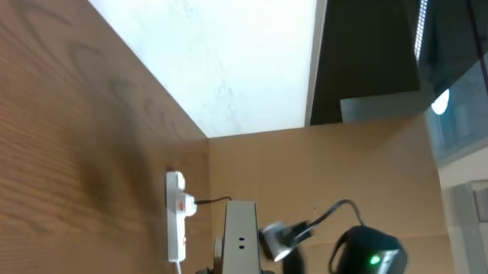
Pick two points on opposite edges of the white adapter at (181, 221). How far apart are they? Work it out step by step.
True span ≈ 20.5 cm
Opposite edges: (180, 172), (183, 259)
Apparent span = √((183 - 180)² + (259 - 172)²) = 87 px
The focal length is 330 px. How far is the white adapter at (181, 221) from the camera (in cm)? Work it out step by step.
Distance from the camera = focal length × true span / apparent span = 330 × 20.5 / 87 = 77.8 cm
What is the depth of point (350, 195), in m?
1.114
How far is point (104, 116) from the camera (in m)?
0.539
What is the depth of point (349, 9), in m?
0.710
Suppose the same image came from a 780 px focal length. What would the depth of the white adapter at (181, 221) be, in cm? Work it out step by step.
Distance from the camera = focal length × true span / apparent span = 780 × 20.5 / 87 = 183.8 cm
